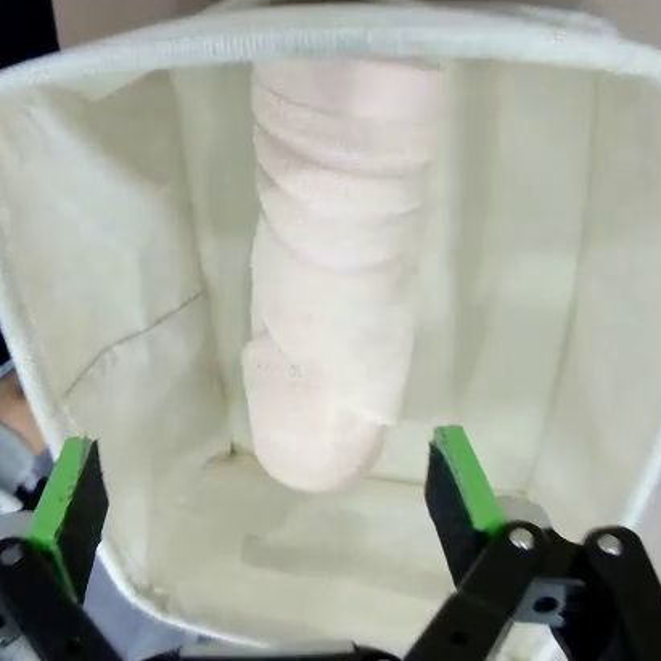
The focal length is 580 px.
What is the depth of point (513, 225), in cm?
25.0
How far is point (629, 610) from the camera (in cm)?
7.3
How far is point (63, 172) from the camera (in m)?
0.211
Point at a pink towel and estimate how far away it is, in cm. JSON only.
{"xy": [348, 129], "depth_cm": 18.4}
